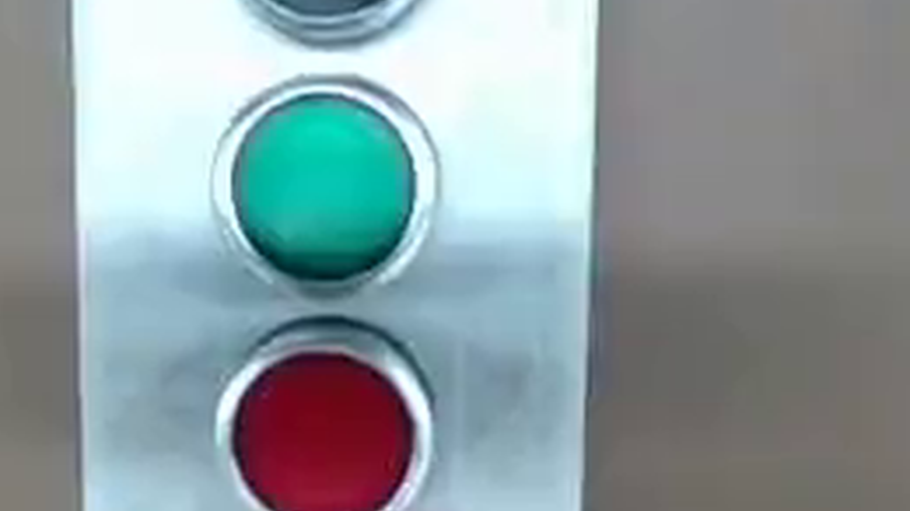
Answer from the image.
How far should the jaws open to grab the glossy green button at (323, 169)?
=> 2.4 cm
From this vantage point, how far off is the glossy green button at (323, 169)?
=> 17.5 cm
